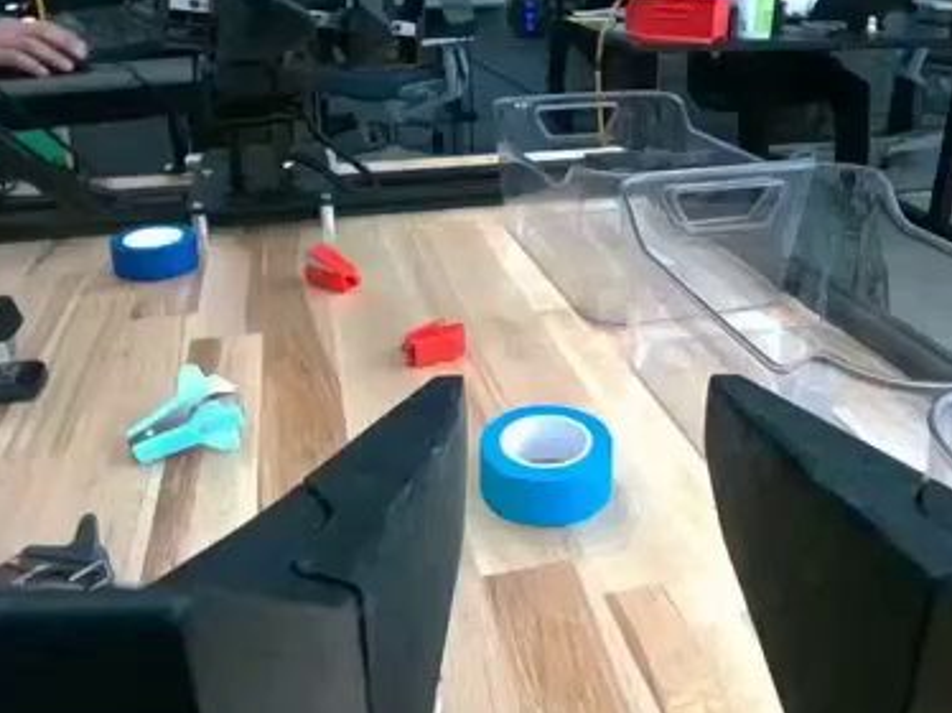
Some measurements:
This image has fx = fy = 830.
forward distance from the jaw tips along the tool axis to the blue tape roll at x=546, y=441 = 23.6 cm
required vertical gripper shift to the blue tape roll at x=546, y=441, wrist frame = down: 15.4 cm
